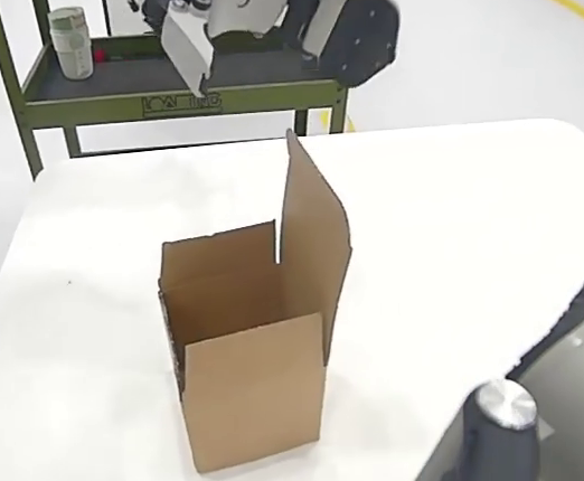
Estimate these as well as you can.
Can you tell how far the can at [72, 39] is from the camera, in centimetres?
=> 107.2 centimetres
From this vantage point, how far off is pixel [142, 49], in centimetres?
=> 118.7 centimetres
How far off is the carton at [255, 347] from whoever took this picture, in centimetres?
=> 26.0 centimetres
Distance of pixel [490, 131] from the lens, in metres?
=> 0.606 metres
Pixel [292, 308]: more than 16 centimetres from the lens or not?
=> Yep
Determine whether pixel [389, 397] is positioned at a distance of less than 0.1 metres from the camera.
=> Nope
